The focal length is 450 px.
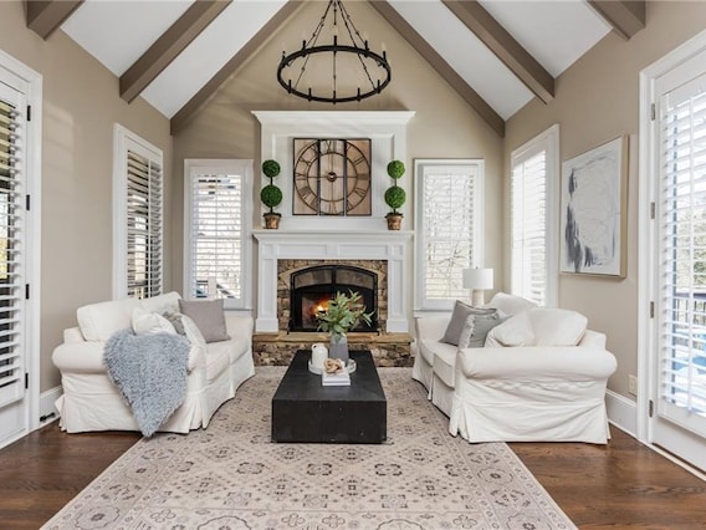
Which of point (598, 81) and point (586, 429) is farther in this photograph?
point (598, 81)

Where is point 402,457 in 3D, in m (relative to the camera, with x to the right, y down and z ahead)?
(0.30, 1.18, 2.76)

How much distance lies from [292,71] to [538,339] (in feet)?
14.4

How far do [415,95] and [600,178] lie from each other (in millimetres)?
2846

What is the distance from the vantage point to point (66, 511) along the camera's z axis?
6.84ft

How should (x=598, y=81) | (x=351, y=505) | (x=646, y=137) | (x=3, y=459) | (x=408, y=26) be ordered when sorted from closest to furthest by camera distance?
(x=351, y=505), (x=3, y=459), (x=646, y=137), (x=598, y=81), (x=408, y=26)

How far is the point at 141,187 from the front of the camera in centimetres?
476

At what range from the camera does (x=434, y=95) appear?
5737mm

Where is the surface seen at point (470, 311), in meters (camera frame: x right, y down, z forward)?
(1.03, 0.41, 3.99)

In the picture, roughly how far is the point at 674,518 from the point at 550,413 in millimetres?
889

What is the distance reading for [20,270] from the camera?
298cm

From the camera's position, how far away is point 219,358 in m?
3.50

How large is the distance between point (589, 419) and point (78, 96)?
4.58 m

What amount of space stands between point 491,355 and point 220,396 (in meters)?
2.12

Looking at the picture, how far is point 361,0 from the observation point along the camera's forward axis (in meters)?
5.59

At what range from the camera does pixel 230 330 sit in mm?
4435

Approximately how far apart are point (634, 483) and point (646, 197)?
183 cm

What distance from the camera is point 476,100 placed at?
5610 millimetres

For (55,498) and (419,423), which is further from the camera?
(419,423)

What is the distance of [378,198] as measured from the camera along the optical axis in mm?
5664

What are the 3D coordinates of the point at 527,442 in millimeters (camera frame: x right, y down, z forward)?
(1162, 1181, 3037)

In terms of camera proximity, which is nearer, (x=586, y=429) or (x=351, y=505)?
(x=351, y=505)

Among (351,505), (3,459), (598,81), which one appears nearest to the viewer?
(351,505)
